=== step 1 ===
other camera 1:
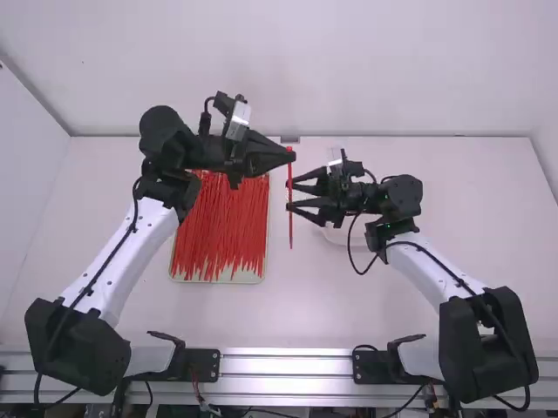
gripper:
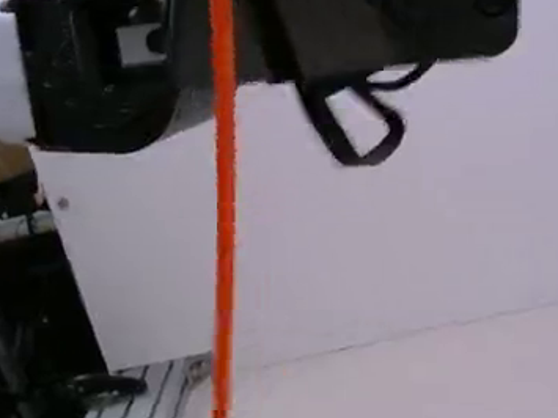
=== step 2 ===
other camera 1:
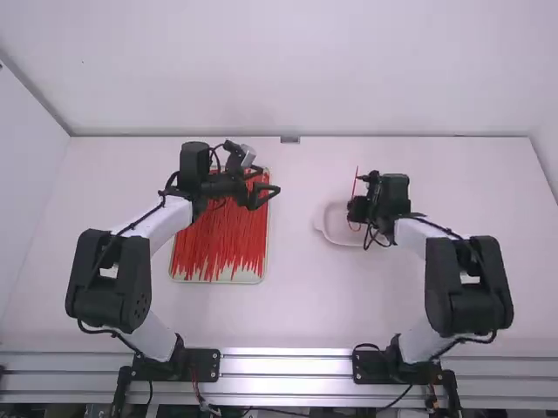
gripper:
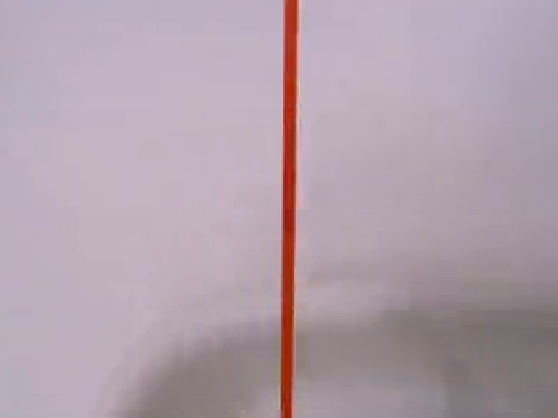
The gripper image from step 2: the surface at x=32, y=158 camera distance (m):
0.25
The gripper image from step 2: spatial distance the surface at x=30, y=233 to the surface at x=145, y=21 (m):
0.09
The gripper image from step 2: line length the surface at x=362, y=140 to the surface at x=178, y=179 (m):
0.07
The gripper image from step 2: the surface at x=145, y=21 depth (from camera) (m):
0.24
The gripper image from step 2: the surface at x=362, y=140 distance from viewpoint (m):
0.19
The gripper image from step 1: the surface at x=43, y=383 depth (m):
2.02
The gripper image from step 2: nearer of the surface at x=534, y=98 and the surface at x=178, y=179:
surface at x=534, y=98
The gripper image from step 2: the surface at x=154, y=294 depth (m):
0.20
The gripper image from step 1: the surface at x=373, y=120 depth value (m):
0.80
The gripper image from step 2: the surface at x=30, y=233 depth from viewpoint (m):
0.24
